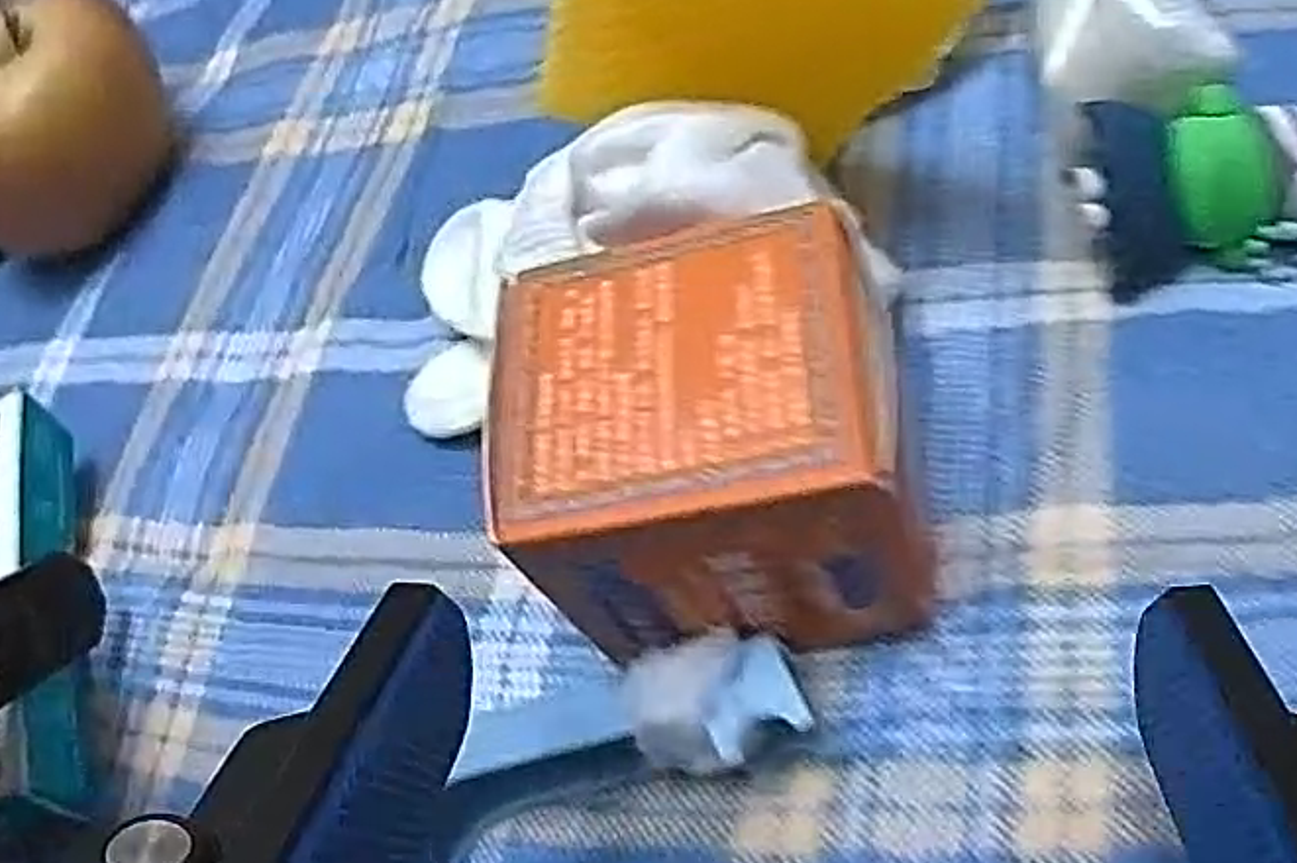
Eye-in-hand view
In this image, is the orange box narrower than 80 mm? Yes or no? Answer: yes
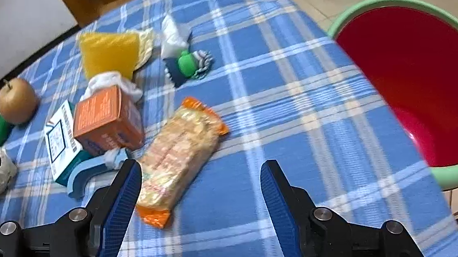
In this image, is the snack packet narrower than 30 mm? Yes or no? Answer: no
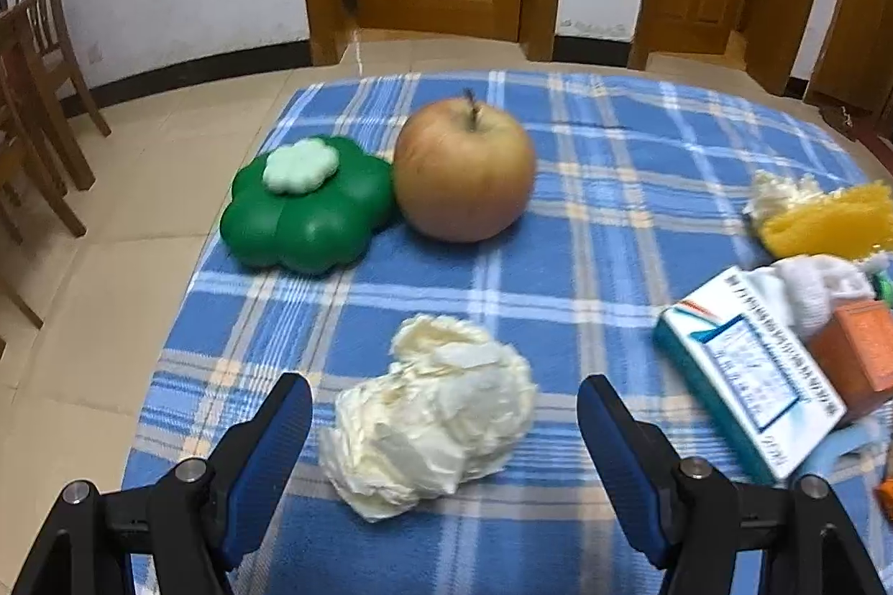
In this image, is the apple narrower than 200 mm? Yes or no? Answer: yes
